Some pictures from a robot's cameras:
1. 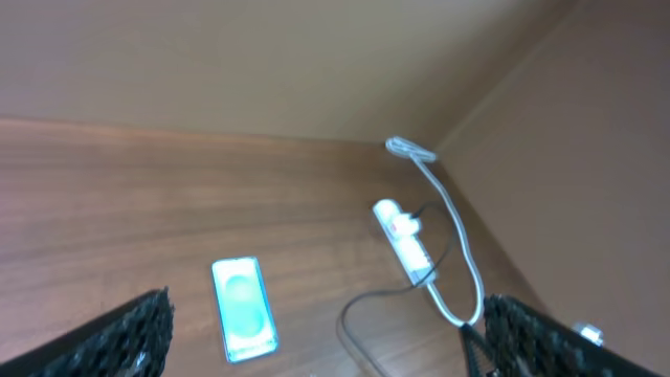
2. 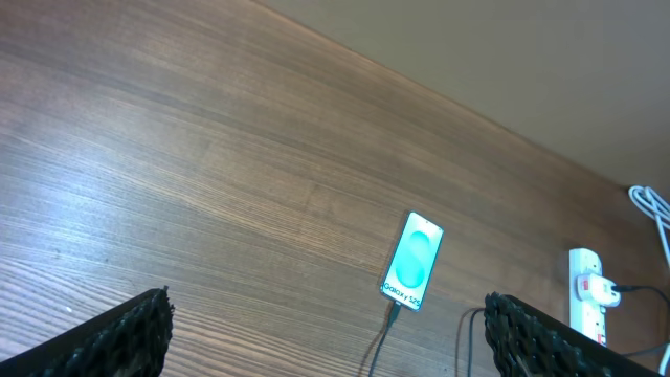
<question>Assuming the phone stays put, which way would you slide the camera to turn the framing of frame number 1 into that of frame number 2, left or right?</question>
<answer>left</answer>
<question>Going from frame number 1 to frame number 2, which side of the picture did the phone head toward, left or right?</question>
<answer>right</answer>
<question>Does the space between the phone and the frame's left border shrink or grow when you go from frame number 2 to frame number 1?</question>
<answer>shrink</answer>
